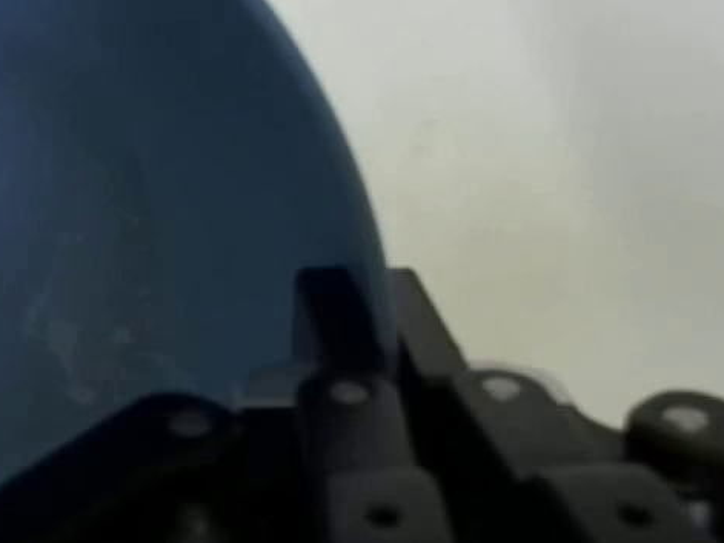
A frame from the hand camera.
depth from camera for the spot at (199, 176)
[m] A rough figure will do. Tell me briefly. Measured from the camera, the spot at (199, 176) is 0.18 m away.
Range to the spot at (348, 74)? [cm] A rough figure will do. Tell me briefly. From the lens, the spot at (348, 74) is about 49 cm away.
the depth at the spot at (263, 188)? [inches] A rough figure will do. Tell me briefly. Measured from the camera, the spot at (263, 188) is 7 in away.
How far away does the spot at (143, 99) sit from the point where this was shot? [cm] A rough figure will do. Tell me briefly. From the viewpoint of this photo, the spot at (143, 99) is 18 cm away.
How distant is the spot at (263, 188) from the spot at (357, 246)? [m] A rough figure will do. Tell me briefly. Going straight from the spot at (357, 246) to the spot at (263, 188) covers 0.02 m.
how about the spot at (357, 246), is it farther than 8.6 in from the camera No.
